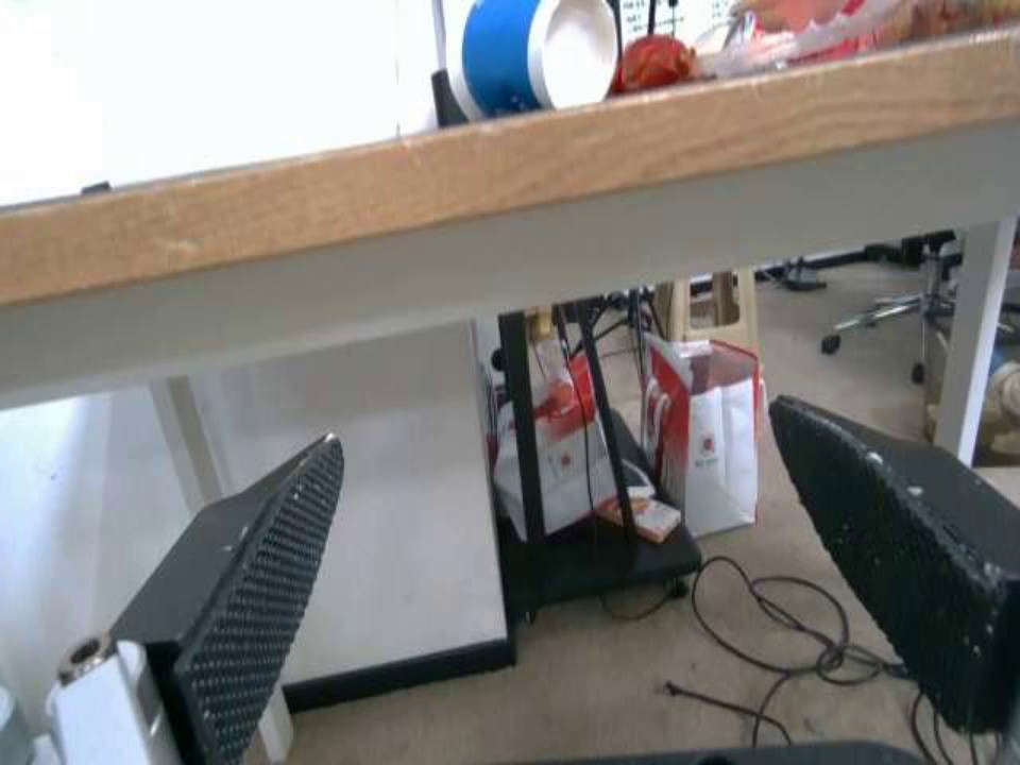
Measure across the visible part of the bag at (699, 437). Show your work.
Actual size ≈ 27.5 cm
Edge pixels: (642, 434), (756, 440)
Size in pixels = √((756 - 642)² + (440 - 434)²) = 114 px
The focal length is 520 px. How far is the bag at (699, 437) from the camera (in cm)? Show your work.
Depth = focal length · actual size / size in pixels = 520 · 27.5 / 114 = 125.4 cm
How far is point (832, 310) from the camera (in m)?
2.465
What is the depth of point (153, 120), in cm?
27.1
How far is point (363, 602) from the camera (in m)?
0.960
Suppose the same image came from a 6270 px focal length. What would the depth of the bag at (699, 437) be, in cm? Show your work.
Depth = focal length · actual size / size in pixels = 6270 · 27.5 / 114 = 1512.5 cm
